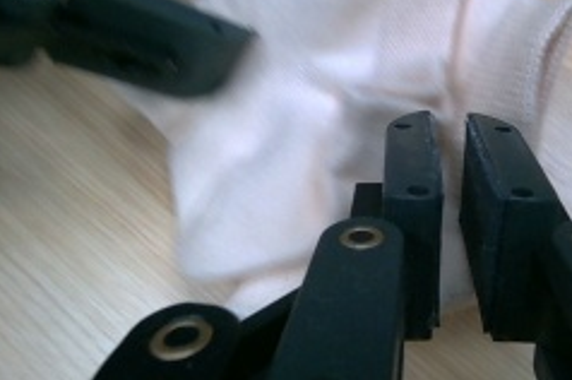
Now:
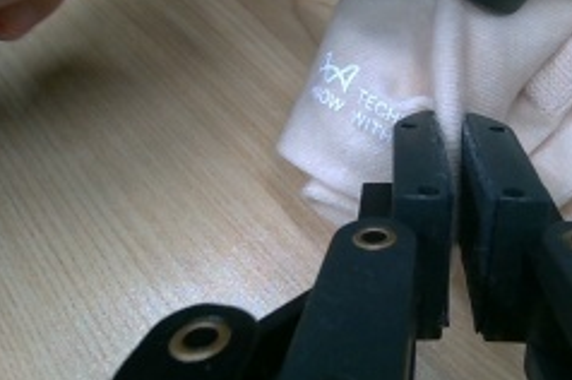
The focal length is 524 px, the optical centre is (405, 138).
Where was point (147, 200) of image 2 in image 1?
[9, 191]
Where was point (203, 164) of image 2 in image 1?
[61, 153]
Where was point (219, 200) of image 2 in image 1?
[79, 182]
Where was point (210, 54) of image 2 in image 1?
hidden
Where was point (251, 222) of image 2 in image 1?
[109, 197]
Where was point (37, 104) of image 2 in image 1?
out of view
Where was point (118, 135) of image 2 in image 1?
out of view
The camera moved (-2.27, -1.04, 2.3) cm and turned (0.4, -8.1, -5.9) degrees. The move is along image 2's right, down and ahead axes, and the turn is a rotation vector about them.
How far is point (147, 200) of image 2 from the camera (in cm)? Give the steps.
Same point in image 1: (9, 191)
Lens distortion: small
Corrected for the turn = (9, 191) rotated by (-0.4, 8.1, 5.9) degrees = (111, 156)
Shift in y = 156 - 200 = -44 px
Pixels from centre = 156 - 138 = 18 px
Depth = (focal length × move down - pixels from centre × move ahead) / shift = (524 × (-1.04) - 18 × 2.3) / (-44) = (-544.96 - 41.4) / (-44) = -586.36 / (-44) = 13.3 cm
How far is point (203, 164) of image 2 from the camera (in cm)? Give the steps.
Same point in image 1: (61, 153)
Lens distortion: small
Corrected for the turn = (61, 153) rotated by (-0.4, 8.1, 5.9) degrees = (159, 126)
Shift in x = 159 - 203 = -44 px
Pixels from centre = 159 - 405 = -246 px
Depth = (focal length × move right - pixels from centre × move ahead) / shift = (524 × (-2.27) - (-246) × 2.3) / (-44) = (-1189.48 - (-565.8)) / (-44) = -623.68 / (-44) = 14.2 cm
